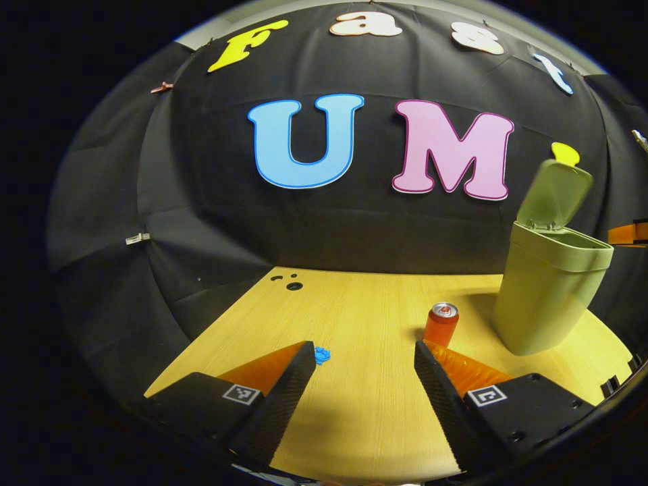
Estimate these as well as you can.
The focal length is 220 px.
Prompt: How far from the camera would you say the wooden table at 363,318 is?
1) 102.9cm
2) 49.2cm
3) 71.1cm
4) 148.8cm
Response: 2)

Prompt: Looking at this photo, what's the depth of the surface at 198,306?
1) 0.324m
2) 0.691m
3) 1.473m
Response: 2)

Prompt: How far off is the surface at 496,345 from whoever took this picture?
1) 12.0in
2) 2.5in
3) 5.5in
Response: 1)

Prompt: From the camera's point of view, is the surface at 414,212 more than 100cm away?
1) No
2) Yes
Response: 1)

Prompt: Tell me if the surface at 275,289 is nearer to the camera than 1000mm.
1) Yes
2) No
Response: 1)

